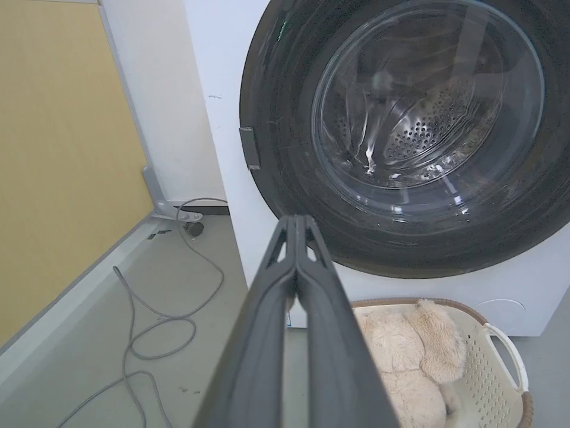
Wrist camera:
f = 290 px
The distance of the point at (323, 47) from the perforated steel drum located at (424, 131) is about 0.208 metres.
Subtracting the depth of the point at (514, 219) from that of the point at (157, 129) gives 0.658 metres.
From where the picture was taken, the perforated steel drum located at (424, 131) is about 0.441 metres away.
Between the point at (323, 47) and the point at (511, 304), the more distant from the lens is the point at (511, 304).
In this photo, of the point at (79, 182) and the point at (397, 157), the one closer to the camera is the point at (397, 157).
The depth of the point at (217, 88) is 0.408 metres.
